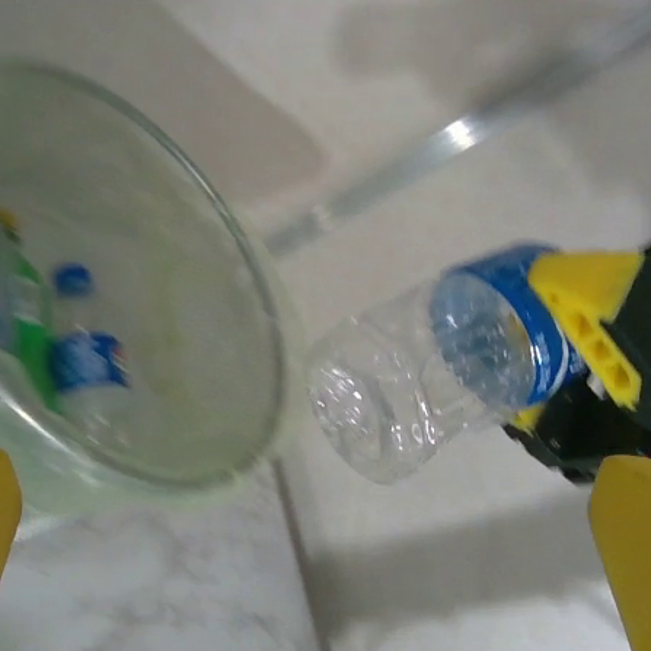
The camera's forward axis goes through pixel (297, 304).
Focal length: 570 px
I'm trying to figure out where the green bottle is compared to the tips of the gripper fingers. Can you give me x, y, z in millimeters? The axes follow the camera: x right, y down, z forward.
(-182, -35, 288)

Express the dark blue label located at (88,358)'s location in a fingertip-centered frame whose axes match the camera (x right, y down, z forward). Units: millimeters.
(-151, 9, 311)

